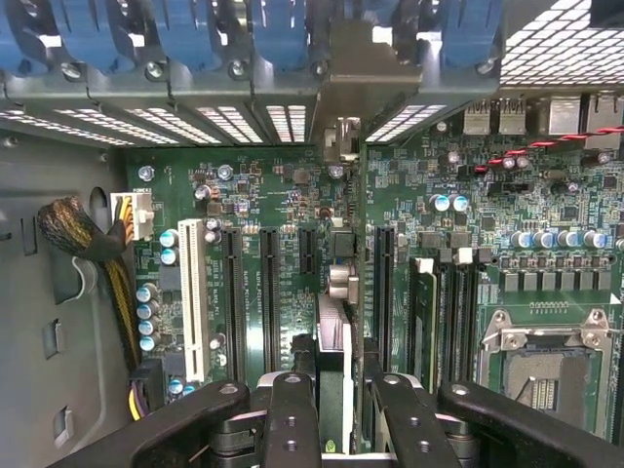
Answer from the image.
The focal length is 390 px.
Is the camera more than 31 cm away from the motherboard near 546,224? no
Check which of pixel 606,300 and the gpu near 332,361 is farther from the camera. pixel 606,300
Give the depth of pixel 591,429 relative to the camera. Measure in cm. 22.4
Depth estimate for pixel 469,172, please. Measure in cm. 19.4
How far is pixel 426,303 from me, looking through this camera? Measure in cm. 19.0
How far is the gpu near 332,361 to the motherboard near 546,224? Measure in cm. 15.5
